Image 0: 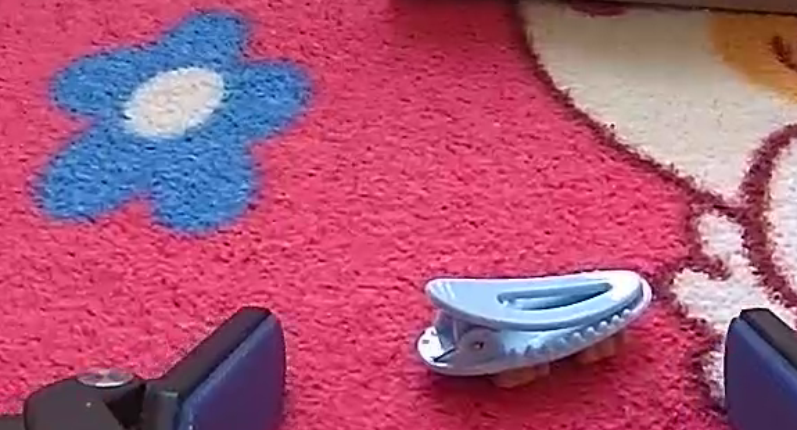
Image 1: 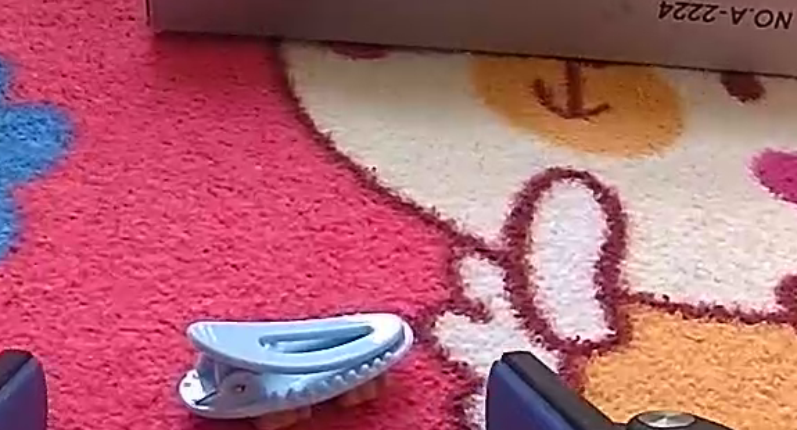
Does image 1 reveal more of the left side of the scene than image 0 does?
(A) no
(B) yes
A
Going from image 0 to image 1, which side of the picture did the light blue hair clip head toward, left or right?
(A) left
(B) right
A
